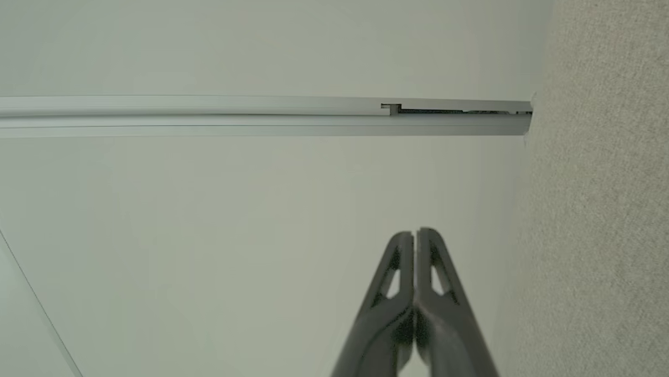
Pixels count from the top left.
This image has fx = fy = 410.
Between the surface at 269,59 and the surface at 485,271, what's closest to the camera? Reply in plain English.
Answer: Going with the surface at 269,59.
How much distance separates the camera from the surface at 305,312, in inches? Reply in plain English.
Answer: Estimated at 35.1 in.
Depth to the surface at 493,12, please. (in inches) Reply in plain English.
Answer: That's 23.6 in.
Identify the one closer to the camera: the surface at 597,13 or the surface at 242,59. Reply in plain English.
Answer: Should be the surface at 597,13.
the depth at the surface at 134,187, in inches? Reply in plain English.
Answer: The surface at 134,187 sits about 30.8 in away.
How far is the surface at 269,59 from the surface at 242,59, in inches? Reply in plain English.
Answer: Around 1.7 in.
